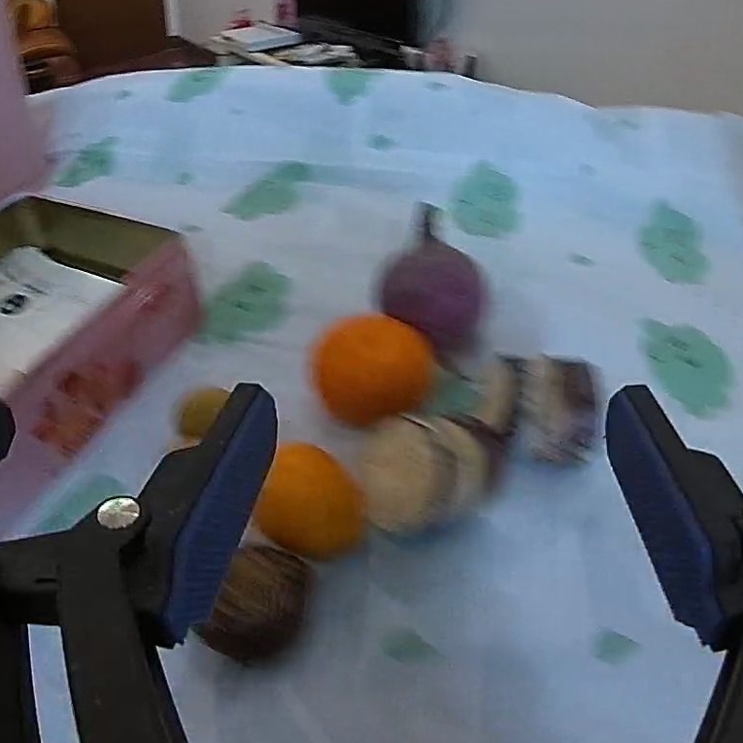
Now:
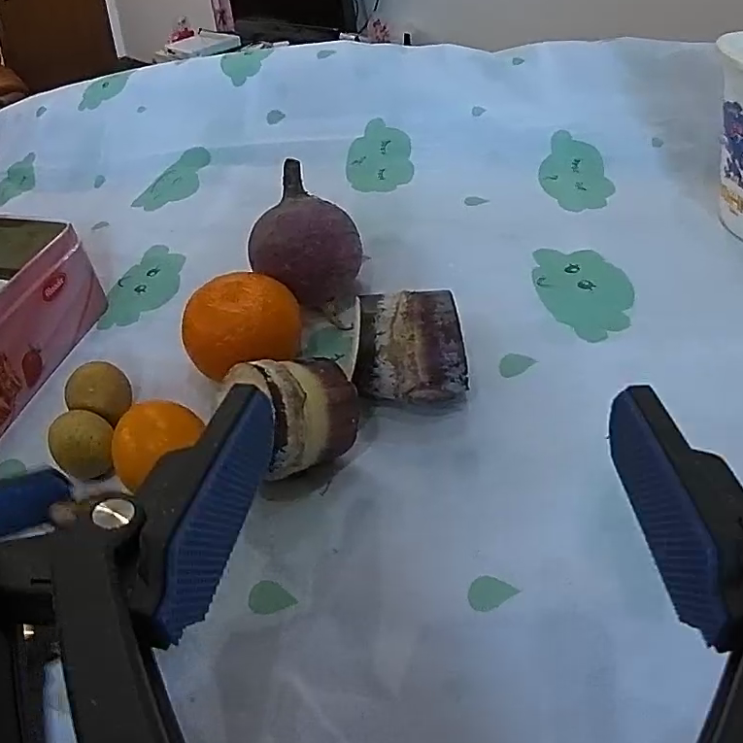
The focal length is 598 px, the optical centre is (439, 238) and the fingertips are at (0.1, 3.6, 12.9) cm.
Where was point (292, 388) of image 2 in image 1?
[459, 451]
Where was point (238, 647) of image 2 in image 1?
[373, 692]
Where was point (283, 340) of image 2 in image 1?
[416, 390]
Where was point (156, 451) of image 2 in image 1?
[302, 496]
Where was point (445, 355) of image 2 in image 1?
[580, 422]
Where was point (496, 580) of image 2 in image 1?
[618, 635]
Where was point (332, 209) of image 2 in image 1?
[468, 261]
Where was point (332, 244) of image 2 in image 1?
[470, 298]
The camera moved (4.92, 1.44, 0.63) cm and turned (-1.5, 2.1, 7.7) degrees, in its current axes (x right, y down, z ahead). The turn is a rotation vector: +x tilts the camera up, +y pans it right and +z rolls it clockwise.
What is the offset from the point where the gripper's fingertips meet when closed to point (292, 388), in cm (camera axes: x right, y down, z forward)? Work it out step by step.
Same point in image 1: (459, 451)
Lens distortion: small
With the camera's turn undone = (459, 451) rotated by (1.5, -2.1, -7.7) degrees = (464, 430)
Parallax in x = 464 - 292 = 172 px
Pixels from centre = 464 - 439 = 25 px
Depth = (focal length × move right - pixels from centre × move ahead) / parallax = (598 × 4.92 - 25 × 0.63) / 172 = (2942.16 - 15.75) / 172 = 2926.41 / 172 = 17.0 cm
Right of the camera ≈ -4.4 cm
Down from the camera ≈ 4.5 cm
From the fingertips = (right, down, depth) - fingertips = (-4.4, 4.5, 17.0) - (0.1, 3.6, 12.9) = (-4.5, 0.9, 4.1) cm
If I closed now, would that point be between the fingertips? no
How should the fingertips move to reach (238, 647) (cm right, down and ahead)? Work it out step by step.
Same point in image 1: (373, 692)
Lens distortion: too large to triangulate
Depth ≈ 13.0 cm
Right of the camera ≈ -5.6 cm
Down from the camera ≈ 11.3 cm
From the fingertips = (right, down, depth) - fingertips = (-5.6, 11.3, 13.0) - (0.1, 3.6, 12.9) = (-5.7, 7.7, 0.1) cm
If I closed now, would that point be between the fingertips? no
